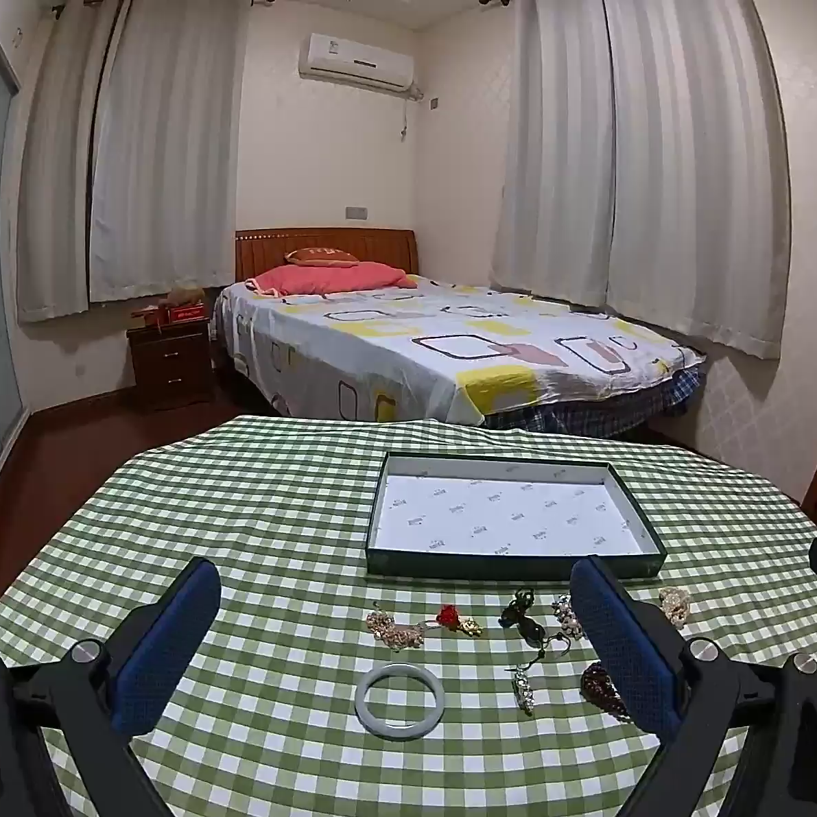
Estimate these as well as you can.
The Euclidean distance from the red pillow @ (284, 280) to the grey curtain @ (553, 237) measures 146.7 centimeters.
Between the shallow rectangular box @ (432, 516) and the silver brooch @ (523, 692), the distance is 25.6 centimeters.
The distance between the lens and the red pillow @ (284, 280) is 215.0 centimeters.
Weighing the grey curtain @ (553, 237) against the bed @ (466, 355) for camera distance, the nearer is the bed.
